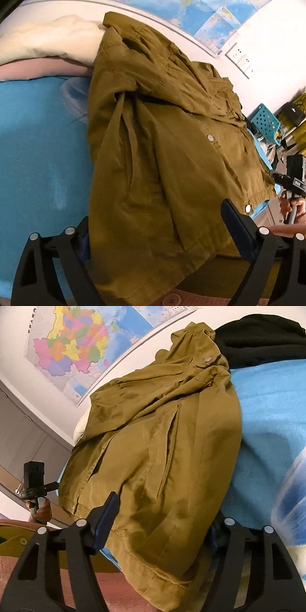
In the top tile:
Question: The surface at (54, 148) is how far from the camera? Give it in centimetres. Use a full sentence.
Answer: The surface at (54, 148) lies at roughly 12.0 centimetres from the camera.

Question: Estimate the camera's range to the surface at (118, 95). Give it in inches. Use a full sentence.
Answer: The distance from the camera to the surface at (118, 95) is 6.0 inches.

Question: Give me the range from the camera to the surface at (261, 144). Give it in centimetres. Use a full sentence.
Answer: The camera sees the surface at (261, 144) at a depth of 85.5 centimetres.

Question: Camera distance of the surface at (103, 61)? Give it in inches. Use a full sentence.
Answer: Looking through the camera, the surface at (103, 61) is about 6.3 inches away.

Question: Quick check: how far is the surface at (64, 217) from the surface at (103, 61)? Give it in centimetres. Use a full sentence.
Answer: In the real scene, the surface at (64, 217) and the surface at (103, 61) are separated by 18.5 centimetres, point to point.

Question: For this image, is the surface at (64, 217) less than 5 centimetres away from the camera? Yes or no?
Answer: No

